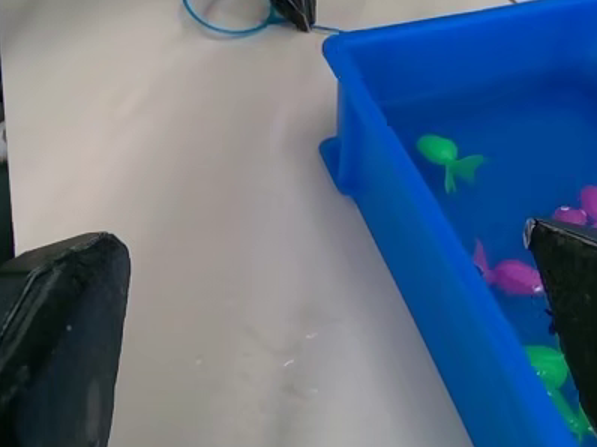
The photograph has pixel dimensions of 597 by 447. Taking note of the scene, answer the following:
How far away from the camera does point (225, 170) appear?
13.07 inches

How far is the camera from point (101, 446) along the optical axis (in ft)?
0.253

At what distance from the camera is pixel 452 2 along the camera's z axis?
435 millimetres

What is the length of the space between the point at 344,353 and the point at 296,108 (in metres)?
0.160

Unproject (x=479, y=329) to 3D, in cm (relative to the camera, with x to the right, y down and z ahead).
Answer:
(6.1, 3.6, 20.2)

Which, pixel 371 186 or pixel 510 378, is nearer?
pixel 510 378

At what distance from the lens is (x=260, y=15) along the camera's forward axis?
42.2 cm

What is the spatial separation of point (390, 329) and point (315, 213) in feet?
0.241

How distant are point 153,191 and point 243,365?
0.374ft

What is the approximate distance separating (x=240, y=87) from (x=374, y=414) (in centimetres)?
21.8

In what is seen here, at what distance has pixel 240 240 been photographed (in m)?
0.304

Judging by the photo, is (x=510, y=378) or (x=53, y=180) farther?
(x=53, y=180)

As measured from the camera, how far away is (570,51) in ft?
1.123

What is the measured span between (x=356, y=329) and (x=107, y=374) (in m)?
0.203

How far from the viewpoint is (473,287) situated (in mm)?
204

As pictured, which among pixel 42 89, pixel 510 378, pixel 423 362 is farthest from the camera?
pixel 42 89

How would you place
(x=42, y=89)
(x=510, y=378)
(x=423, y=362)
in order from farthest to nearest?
(x=42, y=89) > (x=423, y=362) > (x=510, y=378)

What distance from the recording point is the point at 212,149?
0.342 m

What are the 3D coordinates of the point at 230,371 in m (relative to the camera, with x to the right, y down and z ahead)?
(-0.030, 0.065, 0.264)

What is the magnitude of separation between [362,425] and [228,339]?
0.070 meters

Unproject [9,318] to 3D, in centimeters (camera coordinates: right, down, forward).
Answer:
(-3.1, 1.0, 6.3)

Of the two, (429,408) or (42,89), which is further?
(42,89)

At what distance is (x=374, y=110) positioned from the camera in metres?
0.253
